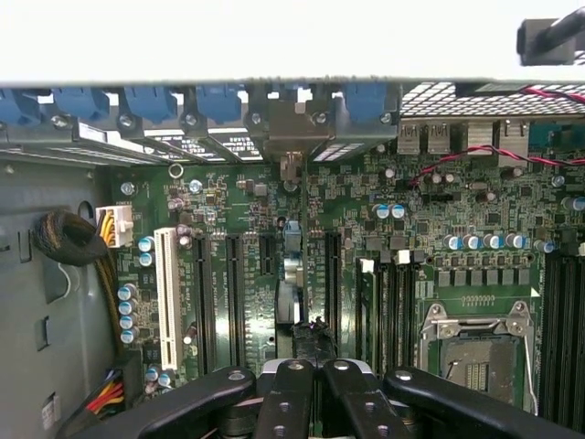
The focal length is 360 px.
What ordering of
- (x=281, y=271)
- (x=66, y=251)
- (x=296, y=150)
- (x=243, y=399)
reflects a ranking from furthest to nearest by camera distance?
(x=281, y=271), (x=66, y=251), (x=296, y=150), (x=243, y=399)

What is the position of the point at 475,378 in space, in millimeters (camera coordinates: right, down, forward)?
(122, 103, 237)

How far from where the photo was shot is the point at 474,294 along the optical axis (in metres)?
0.23

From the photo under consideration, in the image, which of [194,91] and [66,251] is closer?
[194,91]

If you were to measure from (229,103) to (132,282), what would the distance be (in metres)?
0.16

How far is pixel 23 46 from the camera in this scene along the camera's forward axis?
7.0 centimetres

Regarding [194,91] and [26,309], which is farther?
[26,309]

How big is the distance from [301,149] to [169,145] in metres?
0.05

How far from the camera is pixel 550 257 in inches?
9.09

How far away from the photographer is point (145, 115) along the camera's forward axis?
102mm

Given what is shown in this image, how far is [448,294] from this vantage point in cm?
23.2

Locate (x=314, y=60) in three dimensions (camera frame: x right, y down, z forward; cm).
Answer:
(0.5, -3.3, 7.3)

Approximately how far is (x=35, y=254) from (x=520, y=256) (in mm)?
275

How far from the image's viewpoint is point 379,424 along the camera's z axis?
76 mm

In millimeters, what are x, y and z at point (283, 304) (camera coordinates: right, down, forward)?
(-4, 36, 163)

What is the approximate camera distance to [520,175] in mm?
216

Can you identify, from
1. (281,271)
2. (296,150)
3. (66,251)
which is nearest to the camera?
(296,150)

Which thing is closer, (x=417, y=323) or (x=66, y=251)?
(x=66, y=251)

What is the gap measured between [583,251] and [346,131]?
19.7 cm

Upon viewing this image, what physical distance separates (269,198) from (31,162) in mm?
122

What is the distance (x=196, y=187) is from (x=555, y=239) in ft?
0.76

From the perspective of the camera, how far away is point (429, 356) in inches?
9.24

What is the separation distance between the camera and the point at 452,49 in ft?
0.24
